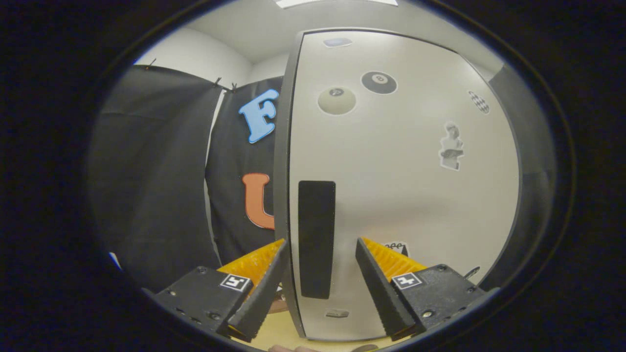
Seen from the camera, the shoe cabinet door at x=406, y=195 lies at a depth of 14.8 cm.
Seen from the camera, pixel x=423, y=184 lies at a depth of 14.4 cm.
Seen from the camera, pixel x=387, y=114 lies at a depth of 16.0 cm.
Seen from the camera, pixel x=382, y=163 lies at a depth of 15.7 cm.
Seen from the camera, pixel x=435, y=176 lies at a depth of 14.1 cm.
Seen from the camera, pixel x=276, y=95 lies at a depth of 89.8 cm.
